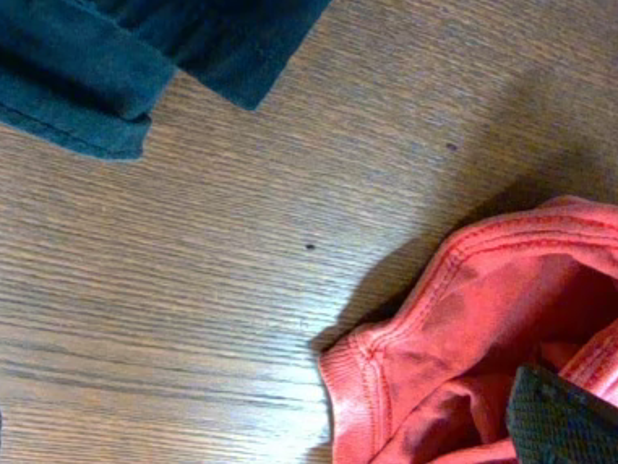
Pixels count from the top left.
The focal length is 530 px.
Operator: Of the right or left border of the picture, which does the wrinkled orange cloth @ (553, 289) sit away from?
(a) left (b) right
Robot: (a)
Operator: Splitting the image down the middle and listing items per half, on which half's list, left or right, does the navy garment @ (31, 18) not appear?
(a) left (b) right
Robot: (b)
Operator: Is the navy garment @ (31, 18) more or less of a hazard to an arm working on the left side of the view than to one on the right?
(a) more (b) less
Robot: (a)
